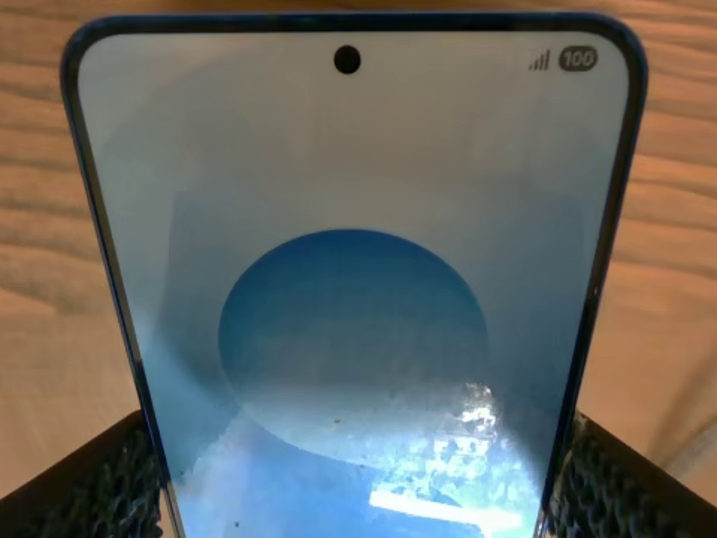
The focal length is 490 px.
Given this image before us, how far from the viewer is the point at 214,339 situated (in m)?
0.078

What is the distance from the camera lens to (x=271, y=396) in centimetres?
8.2

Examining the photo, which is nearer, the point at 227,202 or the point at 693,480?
the point at 227,202

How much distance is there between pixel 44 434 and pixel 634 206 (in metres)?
0.209

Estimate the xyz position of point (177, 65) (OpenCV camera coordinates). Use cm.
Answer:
(-2.3, -2.6, 6.2)

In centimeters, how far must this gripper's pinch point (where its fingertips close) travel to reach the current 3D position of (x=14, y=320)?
12.2

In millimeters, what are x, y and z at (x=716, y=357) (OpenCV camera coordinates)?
(130, 32, 173)

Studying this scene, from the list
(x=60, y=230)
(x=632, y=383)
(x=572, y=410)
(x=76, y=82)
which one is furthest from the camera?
(x=632, y=383)

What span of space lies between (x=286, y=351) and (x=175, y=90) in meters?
0.041

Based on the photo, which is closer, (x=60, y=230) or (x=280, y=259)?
(x=280, y=259)

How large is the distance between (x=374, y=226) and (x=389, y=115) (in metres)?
0.015

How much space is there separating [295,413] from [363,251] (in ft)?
0.106

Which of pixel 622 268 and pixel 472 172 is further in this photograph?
pixel 622 268

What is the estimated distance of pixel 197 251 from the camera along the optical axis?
72 millimetres

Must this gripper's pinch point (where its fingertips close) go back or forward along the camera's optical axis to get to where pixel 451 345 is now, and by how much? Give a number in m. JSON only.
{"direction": "back", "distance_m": 0.019}

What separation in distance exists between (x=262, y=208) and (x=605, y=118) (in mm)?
47

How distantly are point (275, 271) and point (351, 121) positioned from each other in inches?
0.96

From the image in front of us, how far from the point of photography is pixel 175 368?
8.1 cm

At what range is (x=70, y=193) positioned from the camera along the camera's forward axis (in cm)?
13.9

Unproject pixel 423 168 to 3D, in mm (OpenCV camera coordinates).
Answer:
(9, -14, 65)

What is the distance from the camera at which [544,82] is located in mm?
60

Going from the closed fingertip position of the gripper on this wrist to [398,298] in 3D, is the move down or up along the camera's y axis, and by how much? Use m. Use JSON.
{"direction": "up", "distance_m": 0.029}

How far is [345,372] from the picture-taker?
7.9 cm

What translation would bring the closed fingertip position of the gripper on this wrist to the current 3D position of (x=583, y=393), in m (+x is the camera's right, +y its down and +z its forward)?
(0.081, 0.011, 0.079)

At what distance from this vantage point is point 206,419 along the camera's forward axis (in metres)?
0.086

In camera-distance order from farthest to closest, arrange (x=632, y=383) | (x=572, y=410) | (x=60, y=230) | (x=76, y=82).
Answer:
1. (x=632, y=383)
2. (x=60, y=230)
3. (x=572, y=410)
4. (x=76, y=82)

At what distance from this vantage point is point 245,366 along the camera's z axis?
8.0 cm
